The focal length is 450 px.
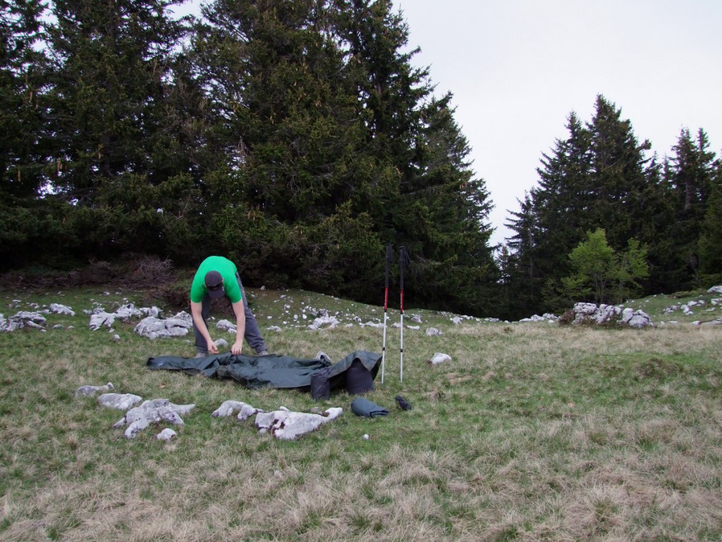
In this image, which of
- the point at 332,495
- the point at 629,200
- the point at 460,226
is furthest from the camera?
the point at 629,200

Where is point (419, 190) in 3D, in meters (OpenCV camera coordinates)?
(3.11, -4.28, 24.17)

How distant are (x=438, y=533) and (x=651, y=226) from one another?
142 ft

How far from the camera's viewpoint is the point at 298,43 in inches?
851

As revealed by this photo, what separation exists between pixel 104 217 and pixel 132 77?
6950mm

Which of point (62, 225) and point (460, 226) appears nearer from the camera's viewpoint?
point (62, 225)

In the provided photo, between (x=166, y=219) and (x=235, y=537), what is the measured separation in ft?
55.6

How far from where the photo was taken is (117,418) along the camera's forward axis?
467 cm

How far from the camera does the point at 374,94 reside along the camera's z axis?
77.6 feet

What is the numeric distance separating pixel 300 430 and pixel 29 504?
6.94ft

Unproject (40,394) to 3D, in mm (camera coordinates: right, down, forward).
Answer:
(-3804, 1460, 5359)

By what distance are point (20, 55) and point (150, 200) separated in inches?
326

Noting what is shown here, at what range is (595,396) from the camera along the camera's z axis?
19.0 feet

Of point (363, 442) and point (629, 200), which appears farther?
point (629, 200)

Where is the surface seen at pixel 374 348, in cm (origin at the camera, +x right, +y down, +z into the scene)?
(31, 175, 1014)

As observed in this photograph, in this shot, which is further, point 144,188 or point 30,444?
point 144,188

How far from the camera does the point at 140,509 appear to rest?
2.98 metres

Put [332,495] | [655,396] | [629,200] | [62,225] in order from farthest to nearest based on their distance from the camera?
[629,200] → [62,225] → [655,396] → [332,495]

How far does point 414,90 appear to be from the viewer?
2442 centimetres

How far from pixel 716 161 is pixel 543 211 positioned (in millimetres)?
15418

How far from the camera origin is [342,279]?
839 inches

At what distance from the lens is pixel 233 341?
33.3ft

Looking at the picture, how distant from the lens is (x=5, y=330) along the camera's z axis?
940cm
